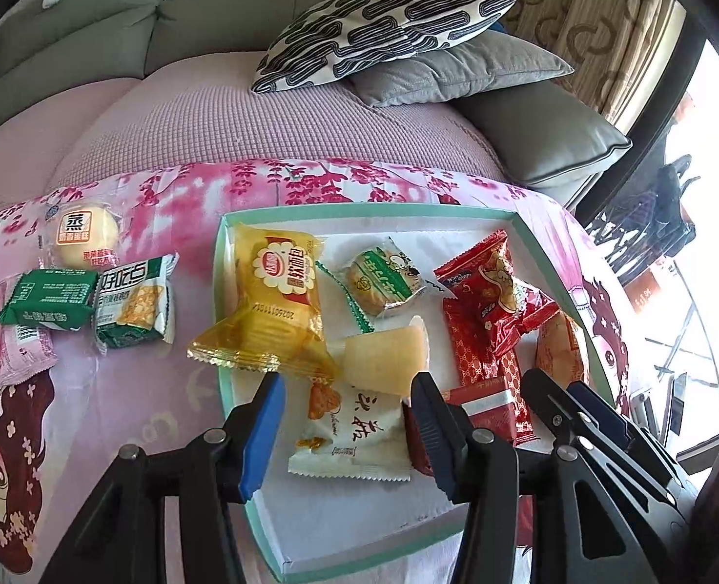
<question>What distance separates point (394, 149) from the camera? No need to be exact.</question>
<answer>14 inches</answer>
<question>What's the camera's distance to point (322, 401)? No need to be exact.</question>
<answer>6 inches</answer>
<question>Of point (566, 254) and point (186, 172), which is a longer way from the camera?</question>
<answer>point (566, 254)</answer>
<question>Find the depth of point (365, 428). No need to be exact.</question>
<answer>6 inches</answer>
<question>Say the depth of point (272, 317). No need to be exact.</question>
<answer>5 inches</answer>
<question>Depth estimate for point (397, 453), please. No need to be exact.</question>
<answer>6 inches</answer>
